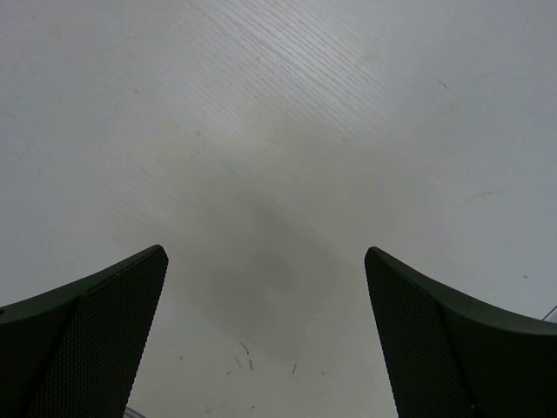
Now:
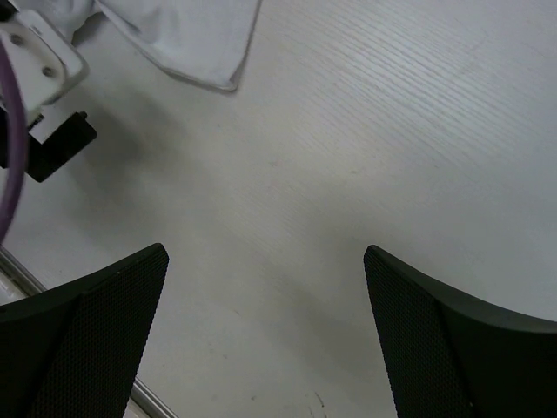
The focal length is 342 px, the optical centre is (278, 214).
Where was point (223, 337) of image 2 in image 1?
hidden
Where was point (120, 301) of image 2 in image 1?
on the gripper
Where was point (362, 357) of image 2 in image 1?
[282, 306]
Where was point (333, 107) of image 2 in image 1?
[256, 81]
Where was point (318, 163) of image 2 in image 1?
[241, 133]
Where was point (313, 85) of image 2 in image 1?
[237, 57]
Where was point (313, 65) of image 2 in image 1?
[237, 38]
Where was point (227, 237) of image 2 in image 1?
[149, 206]
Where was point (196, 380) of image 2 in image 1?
hidden
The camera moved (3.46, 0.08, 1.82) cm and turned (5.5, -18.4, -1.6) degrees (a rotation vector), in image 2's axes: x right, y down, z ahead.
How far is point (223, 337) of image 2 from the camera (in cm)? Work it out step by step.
Match in image 1: hidden, so can't triangulate
Estimated depth ≈ 34.8 cm
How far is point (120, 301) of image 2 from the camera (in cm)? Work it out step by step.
Match in image 1: it moves with the camera, so can't triangulate
Estimated depth ≈ 10.7 cm
